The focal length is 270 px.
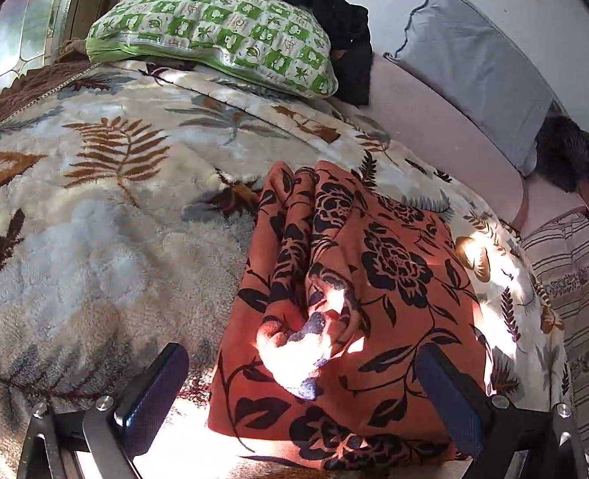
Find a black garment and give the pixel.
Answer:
(337, 24)

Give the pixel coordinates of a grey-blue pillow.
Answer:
(472,63)

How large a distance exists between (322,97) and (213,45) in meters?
0.230

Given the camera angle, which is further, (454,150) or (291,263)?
(454,150)

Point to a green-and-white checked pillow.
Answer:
[214,33]

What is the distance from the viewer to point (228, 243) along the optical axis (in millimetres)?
206

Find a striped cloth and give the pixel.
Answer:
(585, 295)

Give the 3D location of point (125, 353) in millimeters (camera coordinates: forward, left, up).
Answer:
(117, 95, -60)

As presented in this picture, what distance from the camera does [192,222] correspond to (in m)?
0.201

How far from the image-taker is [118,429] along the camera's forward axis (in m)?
0.050

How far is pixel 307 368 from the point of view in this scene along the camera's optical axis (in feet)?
0.405

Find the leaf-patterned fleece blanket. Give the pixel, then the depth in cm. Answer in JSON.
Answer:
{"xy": [83, 229], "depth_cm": 14.2}

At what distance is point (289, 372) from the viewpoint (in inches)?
4.92

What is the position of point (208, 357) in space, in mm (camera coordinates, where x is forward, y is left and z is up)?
(141, 51, -69)

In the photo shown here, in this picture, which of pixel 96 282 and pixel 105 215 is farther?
pixel 105 215

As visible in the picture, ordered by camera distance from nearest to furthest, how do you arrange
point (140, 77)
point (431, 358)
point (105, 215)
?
point (431, 358) → point (105, 215) → point (140, 77)

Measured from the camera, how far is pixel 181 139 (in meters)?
0.270

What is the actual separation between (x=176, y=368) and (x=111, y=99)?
39.2 cm

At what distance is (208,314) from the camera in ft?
0.523

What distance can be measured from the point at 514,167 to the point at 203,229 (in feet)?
3.185

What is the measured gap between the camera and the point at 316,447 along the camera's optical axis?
0.113 m

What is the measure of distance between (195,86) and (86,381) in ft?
1.410
